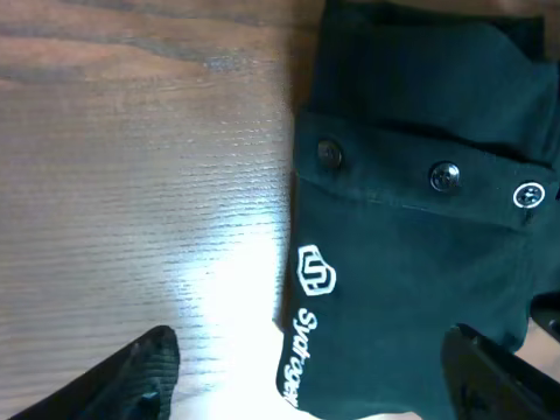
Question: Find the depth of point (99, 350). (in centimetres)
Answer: Around 22.6 cm

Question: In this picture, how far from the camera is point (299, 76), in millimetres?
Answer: Around 188 mm

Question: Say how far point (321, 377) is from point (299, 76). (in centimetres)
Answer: Around 15.7 cm

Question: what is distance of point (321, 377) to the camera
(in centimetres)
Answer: Around 20.0 cm

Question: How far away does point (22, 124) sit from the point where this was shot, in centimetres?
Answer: Around 18.5 cm

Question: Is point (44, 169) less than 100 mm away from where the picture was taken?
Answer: No

